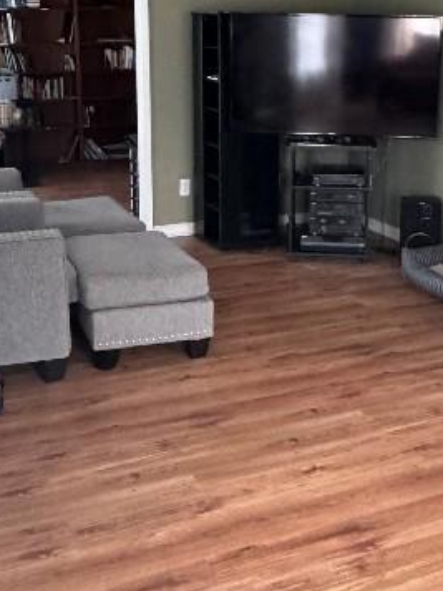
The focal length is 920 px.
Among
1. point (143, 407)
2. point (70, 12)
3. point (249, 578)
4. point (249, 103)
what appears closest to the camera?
point (249, 578)

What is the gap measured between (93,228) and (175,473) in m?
2.02

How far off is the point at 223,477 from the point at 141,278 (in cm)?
115

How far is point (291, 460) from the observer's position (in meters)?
3.25

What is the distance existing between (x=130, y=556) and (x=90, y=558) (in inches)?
4.5

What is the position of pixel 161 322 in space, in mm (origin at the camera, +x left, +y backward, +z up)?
(260, -4042, -118)

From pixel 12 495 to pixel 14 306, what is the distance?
91 centimetres

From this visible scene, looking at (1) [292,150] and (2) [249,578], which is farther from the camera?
(1) [292,150]

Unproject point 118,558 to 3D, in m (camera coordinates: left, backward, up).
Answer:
(0.30, -2.71, -0.76)

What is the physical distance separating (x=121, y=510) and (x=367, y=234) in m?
3.42

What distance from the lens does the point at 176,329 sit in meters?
4.07

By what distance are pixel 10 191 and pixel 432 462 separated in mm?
3024

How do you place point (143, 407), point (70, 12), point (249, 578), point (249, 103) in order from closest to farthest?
point (249, 578) < point (143, 407) < point (249, 103) < point (70, 12)

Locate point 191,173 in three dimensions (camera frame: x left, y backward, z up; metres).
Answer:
(0.20, -6.25, 0.83)

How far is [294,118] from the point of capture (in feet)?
18.1

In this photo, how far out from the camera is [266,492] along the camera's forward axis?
3.05 m

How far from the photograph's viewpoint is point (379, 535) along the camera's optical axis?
9.16ft

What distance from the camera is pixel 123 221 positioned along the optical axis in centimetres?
500

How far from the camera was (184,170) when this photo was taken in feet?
20.4

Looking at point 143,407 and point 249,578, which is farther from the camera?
point 143,407

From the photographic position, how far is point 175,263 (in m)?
4.17

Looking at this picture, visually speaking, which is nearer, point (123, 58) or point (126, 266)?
point (126, 266)

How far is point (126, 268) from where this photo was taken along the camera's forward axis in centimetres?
409
